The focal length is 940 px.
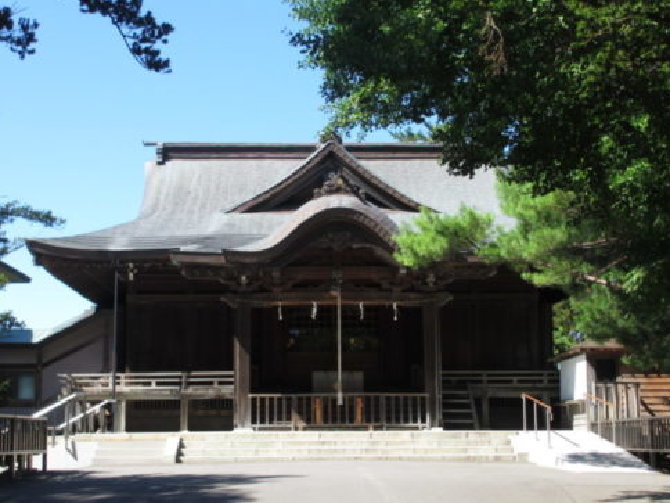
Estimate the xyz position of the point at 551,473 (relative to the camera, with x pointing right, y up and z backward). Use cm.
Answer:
(284, -290, -1224)

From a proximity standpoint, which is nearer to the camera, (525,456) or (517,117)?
(517,117)

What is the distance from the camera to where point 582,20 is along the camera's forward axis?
5970mm

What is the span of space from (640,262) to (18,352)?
65.7ft

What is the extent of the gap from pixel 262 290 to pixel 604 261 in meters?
8.18

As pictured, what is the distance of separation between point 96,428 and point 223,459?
19.8 ft

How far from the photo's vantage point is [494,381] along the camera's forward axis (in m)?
20.9

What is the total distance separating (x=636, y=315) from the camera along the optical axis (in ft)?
41.8

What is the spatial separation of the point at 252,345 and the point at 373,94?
1252 centimetres

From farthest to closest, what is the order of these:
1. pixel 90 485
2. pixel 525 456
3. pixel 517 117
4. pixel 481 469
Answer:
pixel 525 456
pixel 481 469
pixel 90 485
pixel 517 117

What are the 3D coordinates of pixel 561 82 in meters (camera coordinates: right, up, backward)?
(1.52, 1.13, -6.32)

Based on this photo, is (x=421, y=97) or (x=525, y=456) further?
(x=525, y=456)

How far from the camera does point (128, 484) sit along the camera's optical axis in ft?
36.1

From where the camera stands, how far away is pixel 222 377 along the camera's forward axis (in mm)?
20250

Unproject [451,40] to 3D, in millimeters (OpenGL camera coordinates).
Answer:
(853, 1534, -6868)

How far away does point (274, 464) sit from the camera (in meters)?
14.2

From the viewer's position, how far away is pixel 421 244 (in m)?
14.1

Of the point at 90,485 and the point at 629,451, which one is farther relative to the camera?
the point at 629,451

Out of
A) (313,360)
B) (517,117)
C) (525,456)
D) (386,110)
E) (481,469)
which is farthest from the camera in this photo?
(313,360)

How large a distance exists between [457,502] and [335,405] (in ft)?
35.5

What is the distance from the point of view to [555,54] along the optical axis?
6307 mm

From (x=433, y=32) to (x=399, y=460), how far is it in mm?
9682

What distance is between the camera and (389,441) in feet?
54.6
